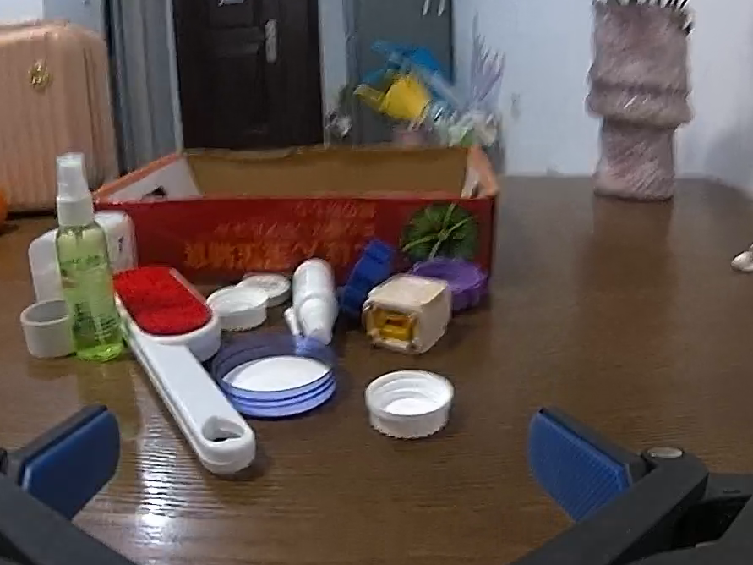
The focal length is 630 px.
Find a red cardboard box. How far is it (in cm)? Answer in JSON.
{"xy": [209, 212], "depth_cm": 47.8}
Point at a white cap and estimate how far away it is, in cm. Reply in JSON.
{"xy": [73, 189], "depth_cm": 34.9}
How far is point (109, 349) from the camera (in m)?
0.38
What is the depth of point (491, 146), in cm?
222.9
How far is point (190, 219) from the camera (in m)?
0.48
